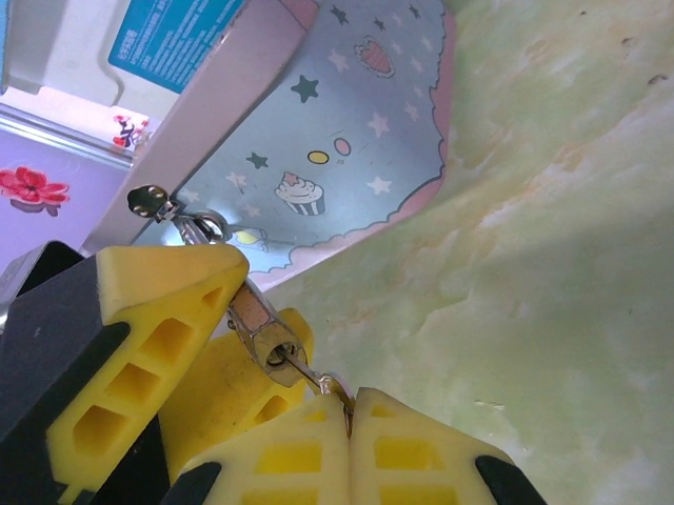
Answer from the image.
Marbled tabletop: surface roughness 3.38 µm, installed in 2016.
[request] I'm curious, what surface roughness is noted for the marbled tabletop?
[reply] 3.38 µm
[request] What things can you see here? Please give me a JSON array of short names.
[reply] ["yellow gripper fingers", "small metal lock", "key", "pastel panel with printed stars and a cupcake", "blue label", "red flower decoration", "green marbled surface"]
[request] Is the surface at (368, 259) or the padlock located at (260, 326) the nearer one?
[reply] The padlock located at (260, 326).
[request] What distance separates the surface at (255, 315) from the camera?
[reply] 4.2 inches.
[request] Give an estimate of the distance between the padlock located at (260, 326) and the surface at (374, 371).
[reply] 3.5 inches.
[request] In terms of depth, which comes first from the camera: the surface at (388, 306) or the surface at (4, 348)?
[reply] The surface at (4, 348).
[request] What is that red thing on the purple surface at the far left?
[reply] A flower decoration
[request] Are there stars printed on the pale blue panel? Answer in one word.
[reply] Yes
